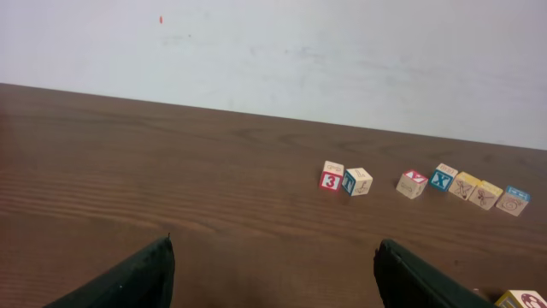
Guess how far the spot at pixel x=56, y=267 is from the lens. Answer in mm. about 251 millimetres
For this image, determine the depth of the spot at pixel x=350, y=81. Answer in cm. about 57.7 centimetres
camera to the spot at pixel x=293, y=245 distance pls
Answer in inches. about 12.4 inches
